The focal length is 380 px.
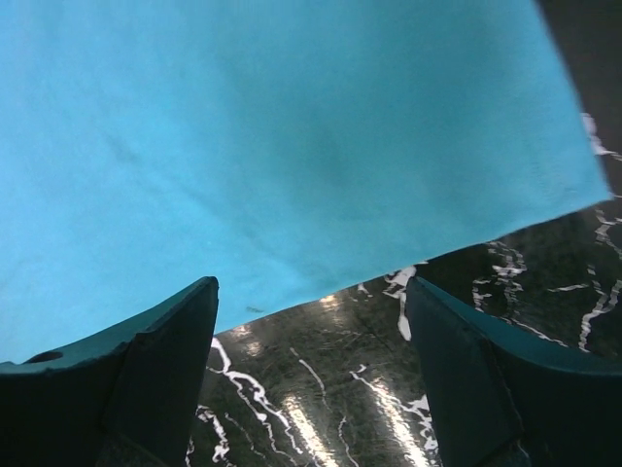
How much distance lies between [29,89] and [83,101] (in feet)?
0.104

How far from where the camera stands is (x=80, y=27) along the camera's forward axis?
0.179 m

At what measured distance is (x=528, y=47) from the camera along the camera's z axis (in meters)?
0.145

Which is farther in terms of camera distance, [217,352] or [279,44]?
[217,352]

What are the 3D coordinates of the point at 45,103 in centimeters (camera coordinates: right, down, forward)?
(-14.3, -7.1, 19.9)

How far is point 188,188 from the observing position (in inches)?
7.92

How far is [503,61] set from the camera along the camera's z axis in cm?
14.9

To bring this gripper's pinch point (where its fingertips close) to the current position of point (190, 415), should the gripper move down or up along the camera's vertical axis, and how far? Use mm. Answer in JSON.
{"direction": "down", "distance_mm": 36}

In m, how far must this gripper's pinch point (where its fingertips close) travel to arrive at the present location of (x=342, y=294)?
0.062

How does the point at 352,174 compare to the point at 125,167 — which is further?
the point at 125,167

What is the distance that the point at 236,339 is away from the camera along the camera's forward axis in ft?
0.779

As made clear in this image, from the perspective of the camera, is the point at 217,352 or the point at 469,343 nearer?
the point at 469,343

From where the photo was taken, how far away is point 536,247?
17.6 cm

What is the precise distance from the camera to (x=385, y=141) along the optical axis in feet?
0.561

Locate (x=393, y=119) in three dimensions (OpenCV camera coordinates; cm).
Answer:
(3.4, -5.2, 16.7)

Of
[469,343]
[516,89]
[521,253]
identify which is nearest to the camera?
[469,343]

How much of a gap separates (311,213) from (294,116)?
0.048 m

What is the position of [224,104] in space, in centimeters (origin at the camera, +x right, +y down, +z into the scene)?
(-4.3, -6.3, 18.0)

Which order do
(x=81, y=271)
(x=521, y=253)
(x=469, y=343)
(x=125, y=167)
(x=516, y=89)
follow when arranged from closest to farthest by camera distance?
1. (x=469, y=343)
2. (x=516, y=89)
3. (x=521, y=253)
4. (x=125, y=167)
5. (x=81, y=271)

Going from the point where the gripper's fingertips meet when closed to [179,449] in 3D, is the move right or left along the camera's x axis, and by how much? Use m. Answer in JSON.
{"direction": "left", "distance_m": 0.037}

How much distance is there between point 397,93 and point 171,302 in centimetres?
12.2

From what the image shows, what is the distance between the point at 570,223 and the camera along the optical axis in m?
0.168

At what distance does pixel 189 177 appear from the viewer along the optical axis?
19.9 cm

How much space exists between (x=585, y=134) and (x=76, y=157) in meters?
0.249

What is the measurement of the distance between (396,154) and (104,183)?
0.523 feet

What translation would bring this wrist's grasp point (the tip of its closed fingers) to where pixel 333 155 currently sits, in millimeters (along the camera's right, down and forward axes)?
(11, -58, 29)

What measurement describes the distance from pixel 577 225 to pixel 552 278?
0.028 m
